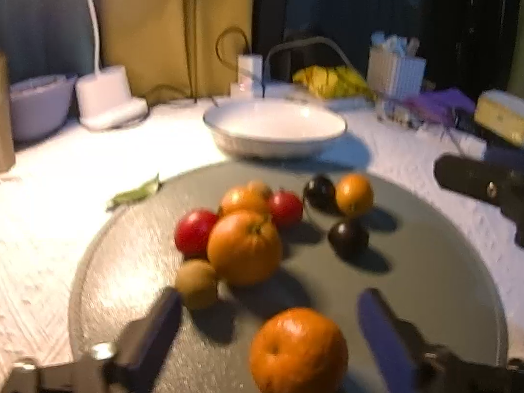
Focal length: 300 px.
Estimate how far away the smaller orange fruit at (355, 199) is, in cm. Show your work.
True size ≈ 3.5 cm
Edge pixels: (347, 174), (360, 215)
Size in the image = √((360 − 347)² + (215 − 174)²) = 43 px
Depth = focal length × true size ÷ size in the image = 300 × 3.5 ÷ 43 = 24.4 cm
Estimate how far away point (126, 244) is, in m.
0.198
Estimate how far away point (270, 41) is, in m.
0.547
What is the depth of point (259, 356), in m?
0.114
